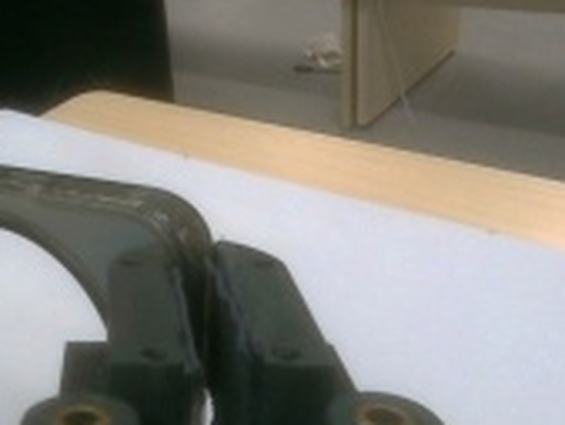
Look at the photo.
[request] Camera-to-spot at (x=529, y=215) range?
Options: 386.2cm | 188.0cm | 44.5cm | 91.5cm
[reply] 44.5cm
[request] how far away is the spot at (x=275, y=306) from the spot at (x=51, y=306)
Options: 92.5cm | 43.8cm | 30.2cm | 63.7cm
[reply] 30.2cm
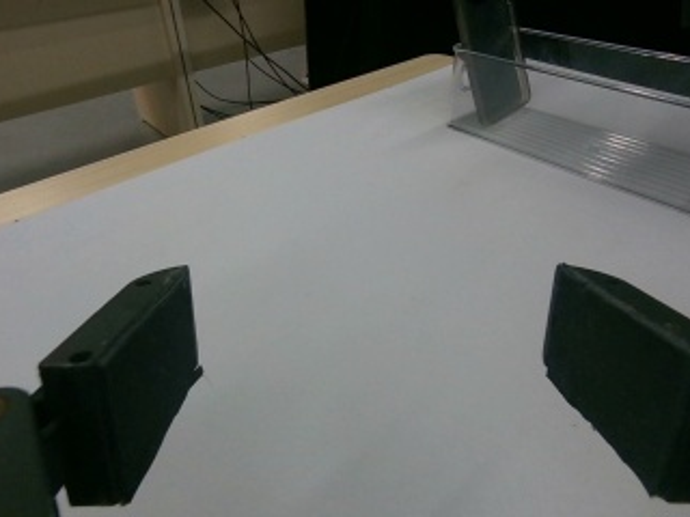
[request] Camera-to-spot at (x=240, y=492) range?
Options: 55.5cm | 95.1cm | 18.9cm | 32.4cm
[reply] 18.9cm
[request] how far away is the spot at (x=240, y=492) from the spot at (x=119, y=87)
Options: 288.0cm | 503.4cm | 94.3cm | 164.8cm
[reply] 164.8cm
